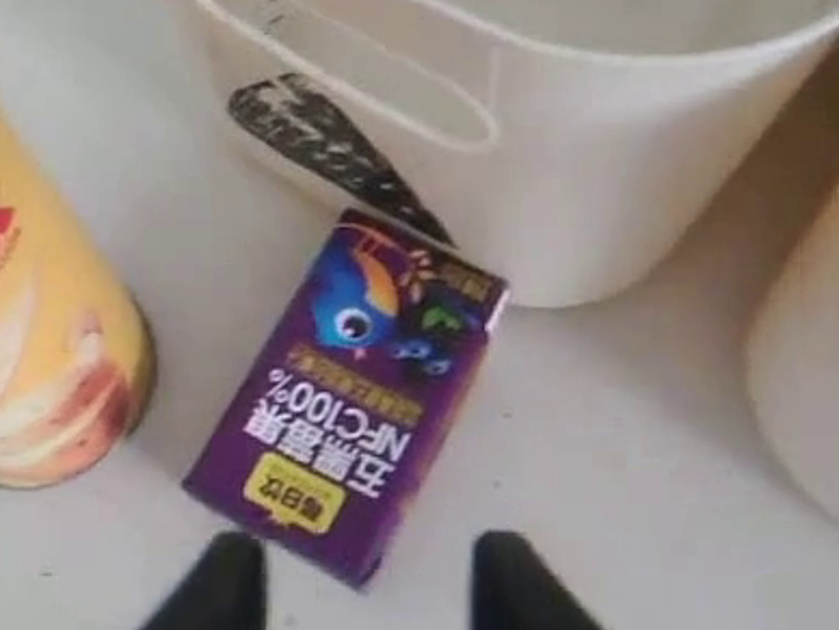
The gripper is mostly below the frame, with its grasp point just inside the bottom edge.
Input: State the lateral offset of the circle bin at (x=522, y=50) with respect to the gripper tips.
(A) left by 23 millimeters (B) right by 23 millimeters
Output: B
Input: State the lateral offset of the purple carton at (x=321, y=453) with respect to the gripper tips.
Output: Left by 13 millimeters
Input: How far does the TCP still need to travel forward to reach the level of the circle bin at (x=522, y=50)?
(A) 68 millimeters (B) 106 millimeters
Output: A
Input: How much should the hand move up or down, in its own frame, to line up with the circle bin at (x=522, y=50)?
(A) up by 53 millimeters (B) down by 53 millimeters
Output: A
Input: How much more forward travel do the fingers need to be level with the purple carton at (x=321, y=453)?
(A) 130 millimeters (B) 575 millimeters (C) 274 millimeters
Output: A
